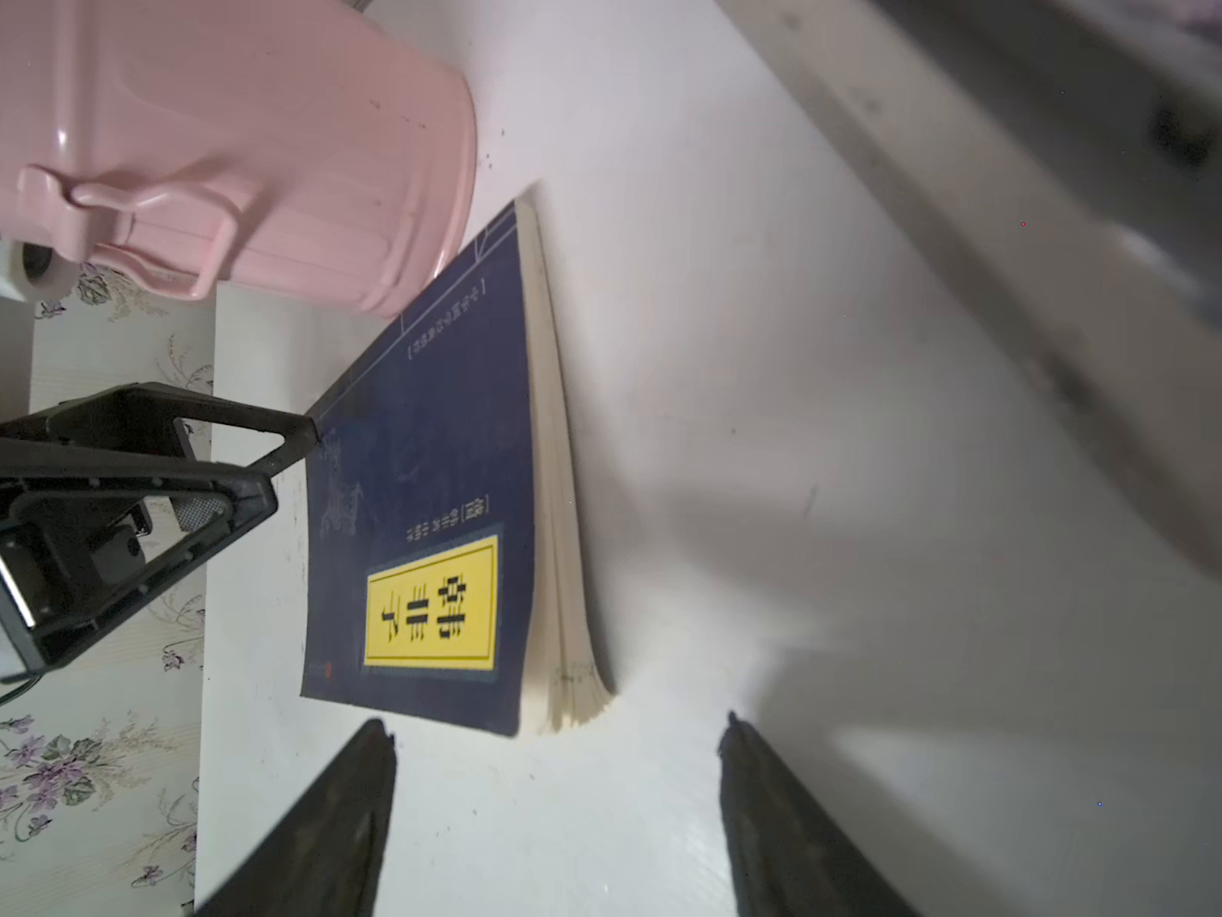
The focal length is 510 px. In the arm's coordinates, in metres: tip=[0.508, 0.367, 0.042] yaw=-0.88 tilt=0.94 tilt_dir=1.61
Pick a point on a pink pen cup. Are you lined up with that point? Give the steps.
Pink pen cup: at (220, 151)
Spot straight below the gripper: (632, 708)
Gap right in the picture: about -0.085 m
Gap up in the picture: about 0.128 m
Picture right, in the arm's axes = (cos(yaw), sin(yaw)) = (cos(-0.88), sin(-0.88)) = (0.637, -0.771)
Picture up, in the arm's axes = (-sin(yaw), cos(yaw)) = (0.771, 0.637)
Move = gap right * picture right + gap up * picture up = -0.085 * (0.637, -0.771) + 0.128 * (0.771, 0.637) = (0.045, 0.147) m
New position = tip + move = (0.508, 0.367) + (0.045, 0.147) = (0.553, 0.514) m
Length of the move = sqrt(0.045^2 + 0.147^2) = 0.154 m
Lined up (within 0.02 m)? 0.154 >= 0.02, so no
